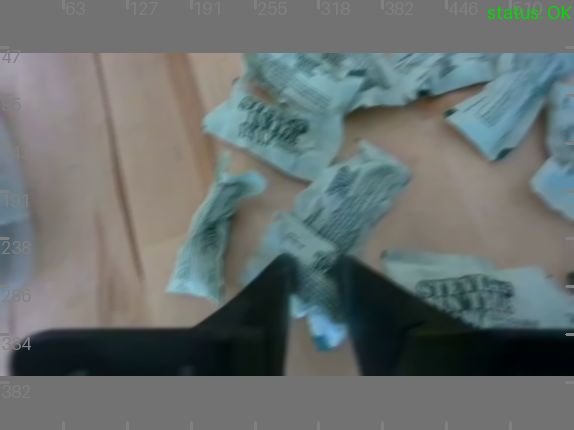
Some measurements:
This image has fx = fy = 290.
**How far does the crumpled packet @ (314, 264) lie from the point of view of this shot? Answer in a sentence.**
The crumpled packet @ (314, 264) sits 10.1 centimeters from the camera.

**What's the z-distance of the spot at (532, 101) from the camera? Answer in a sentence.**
The spot at (532, 101) lies at roughly 11.1 centimeters from the camera.

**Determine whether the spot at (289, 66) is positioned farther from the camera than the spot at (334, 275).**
Yes

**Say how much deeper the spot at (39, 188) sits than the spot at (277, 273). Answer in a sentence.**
Along the depth axis, the spot at (39, 188) lies beyond the spot at (277, 273) by 4.1 centimeters.

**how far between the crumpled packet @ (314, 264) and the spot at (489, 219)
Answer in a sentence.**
The straight-line distance between the crumpled packet @ (314, 264) and the spot at (489, 219) is 7.1 centimeters.

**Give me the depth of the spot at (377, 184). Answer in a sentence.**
In this image, the depth of the spot at (377, 184) is roughly 11.0 centimeters.

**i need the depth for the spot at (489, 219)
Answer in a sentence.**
The depth of the spot at (489, 219) is 11.1 centimeters.

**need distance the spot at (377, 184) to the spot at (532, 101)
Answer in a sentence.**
Measured in 3D, the distance from the spot at (377, 184) to the spot at (532, 101) is 6.9 centimeters.

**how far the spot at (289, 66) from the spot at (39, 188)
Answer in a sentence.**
The actual distance between the spot at (289, 66) and the spot at (39, 188) is close to 12.3 centimeters.

